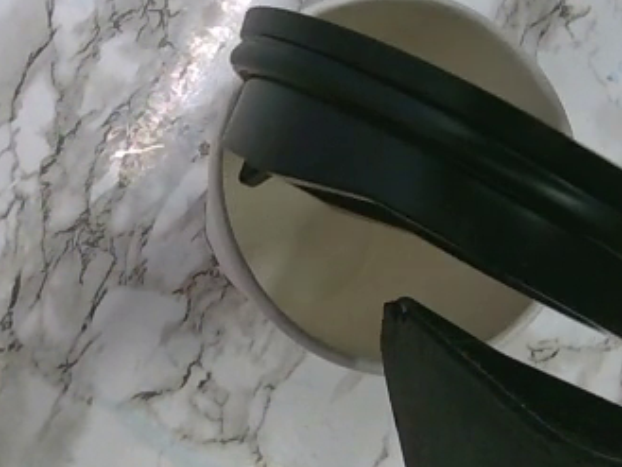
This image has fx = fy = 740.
Operator: am i right that pixel [443, 36] is further from camera than pixel [596, 44]
Robot: No.
Operator: Is pixel [171, 254] further away from the camera than pixel [396, 367]?
Robot: Yes.
Operator: How much more distant than pixel [509, 78] is pixel [273, 337]?
Robot: About 97 millimetres.
Operator: Measure how far pixel [171, 254] and pixel [431, 40] are from each other.
Robot: About 130 millimetres.
Operator: Find the depth of pixel [431, 40].
Robot: About 176 millimetres.
Operator: Report the point-to-point distance between pixel [396, 367] and pixel [443, 36].
Robot: About 78 millimetres.
